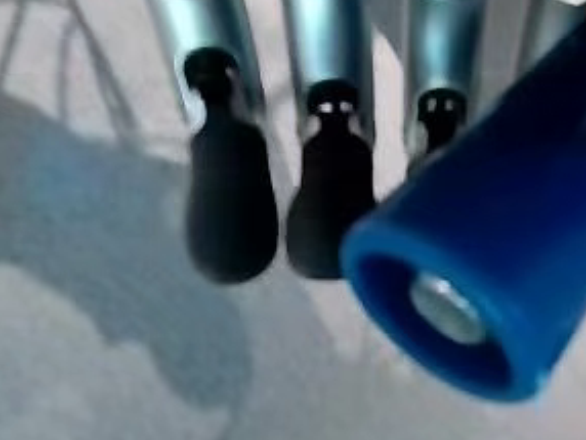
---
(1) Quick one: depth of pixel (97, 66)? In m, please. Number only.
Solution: 0.455
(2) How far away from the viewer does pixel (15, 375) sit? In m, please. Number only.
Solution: 0.427
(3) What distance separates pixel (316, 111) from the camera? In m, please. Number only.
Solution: 0.140
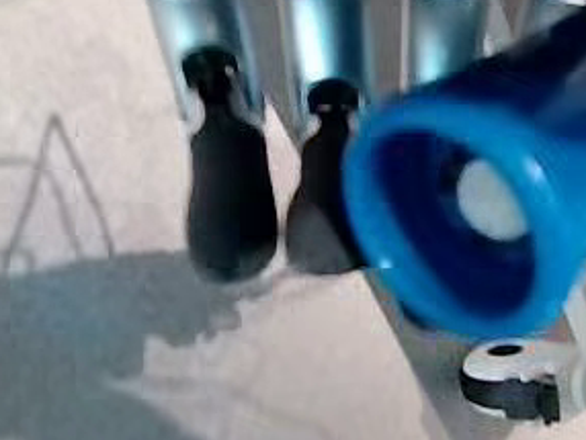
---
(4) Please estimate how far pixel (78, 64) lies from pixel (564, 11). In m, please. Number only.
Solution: 0.553
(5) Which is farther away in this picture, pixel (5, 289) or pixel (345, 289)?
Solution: pixel (345, 289)
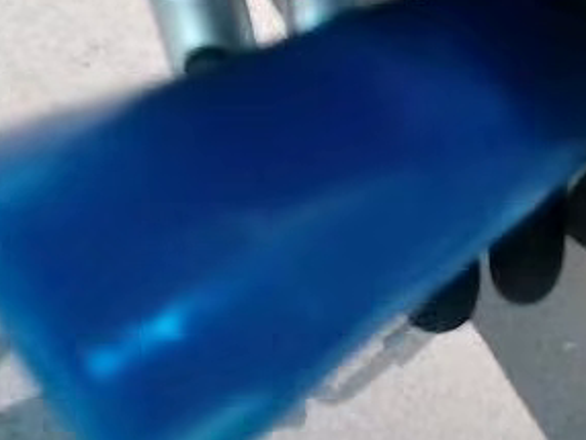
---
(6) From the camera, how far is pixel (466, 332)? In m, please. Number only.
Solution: 0.468
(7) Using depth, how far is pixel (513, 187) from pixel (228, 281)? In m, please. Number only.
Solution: 0.037
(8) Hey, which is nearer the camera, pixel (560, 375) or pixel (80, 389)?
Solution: pixel (80, 389)
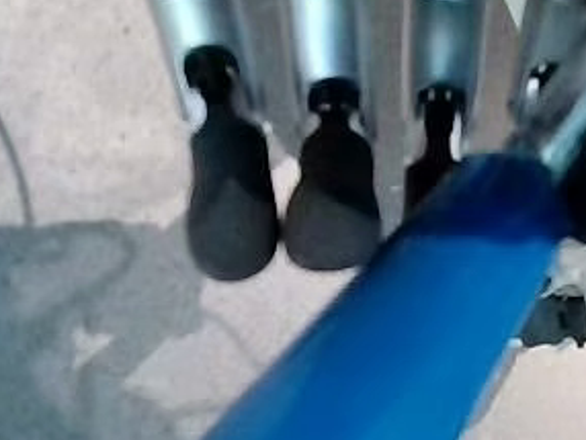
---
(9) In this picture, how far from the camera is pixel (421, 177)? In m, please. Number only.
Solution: 0.121
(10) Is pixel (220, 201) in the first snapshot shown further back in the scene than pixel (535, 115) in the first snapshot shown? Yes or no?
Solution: yes
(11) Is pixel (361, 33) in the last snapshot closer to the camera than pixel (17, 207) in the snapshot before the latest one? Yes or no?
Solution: no
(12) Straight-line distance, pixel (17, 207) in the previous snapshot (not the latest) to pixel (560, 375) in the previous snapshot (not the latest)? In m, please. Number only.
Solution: 0.498
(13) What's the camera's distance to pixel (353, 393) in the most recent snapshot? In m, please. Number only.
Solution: 0.091
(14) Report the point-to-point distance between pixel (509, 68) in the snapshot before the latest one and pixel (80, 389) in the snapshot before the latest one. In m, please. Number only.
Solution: 0.065
